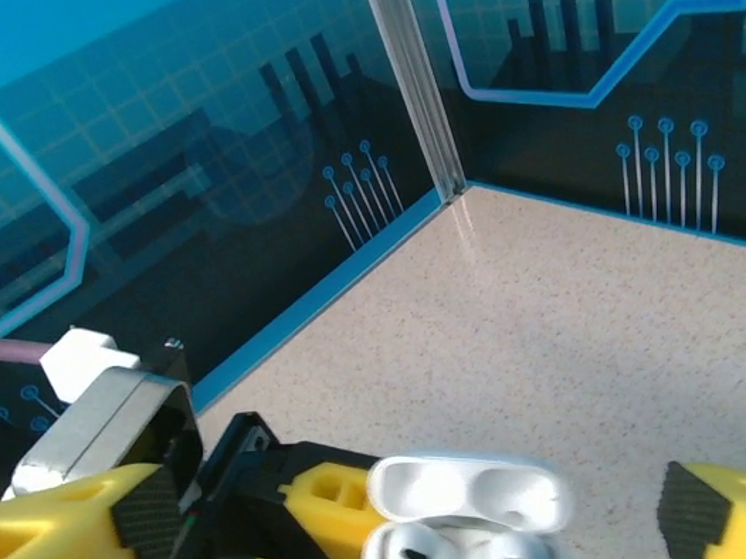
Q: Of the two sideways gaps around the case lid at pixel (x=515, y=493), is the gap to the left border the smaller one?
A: no
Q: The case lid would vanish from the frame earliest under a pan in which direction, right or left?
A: left
